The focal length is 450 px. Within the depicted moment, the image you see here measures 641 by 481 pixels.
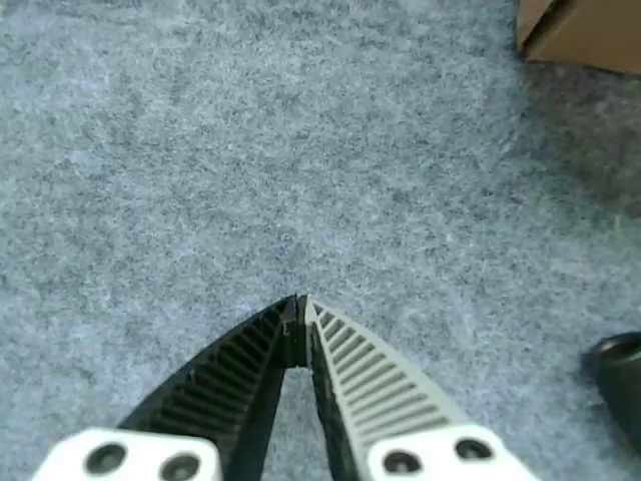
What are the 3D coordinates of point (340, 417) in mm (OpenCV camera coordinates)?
(5, 34, 86)

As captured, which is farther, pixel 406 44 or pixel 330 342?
pixel 406 44

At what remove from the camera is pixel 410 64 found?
12.9 centimetres

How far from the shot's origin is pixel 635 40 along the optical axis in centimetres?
10.3

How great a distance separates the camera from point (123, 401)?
0.130 metres

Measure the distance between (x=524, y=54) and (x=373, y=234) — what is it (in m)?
0.065

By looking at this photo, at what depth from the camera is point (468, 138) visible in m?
0.127

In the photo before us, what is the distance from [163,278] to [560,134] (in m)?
0.118

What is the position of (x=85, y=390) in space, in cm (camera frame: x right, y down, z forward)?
(-6.5, 4.4, 13.0)

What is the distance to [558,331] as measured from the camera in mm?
124

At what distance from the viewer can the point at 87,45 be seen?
135 mm

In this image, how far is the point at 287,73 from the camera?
13.1cm

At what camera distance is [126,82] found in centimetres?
13.4

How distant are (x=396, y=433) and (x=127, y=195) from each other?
0.098m

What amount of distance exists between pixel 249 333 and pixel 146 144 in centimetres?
6.4

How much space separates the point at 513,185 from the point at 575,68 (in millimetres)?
37

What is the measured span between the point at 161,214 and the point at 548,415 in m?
0.121

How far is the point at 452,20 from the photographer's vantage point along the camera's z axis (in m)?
0.129

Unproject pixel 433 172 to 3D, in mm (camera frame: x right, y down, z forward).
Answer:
(34, -17, 127)

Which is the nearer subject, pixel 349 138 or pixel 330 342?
pixel 330 342
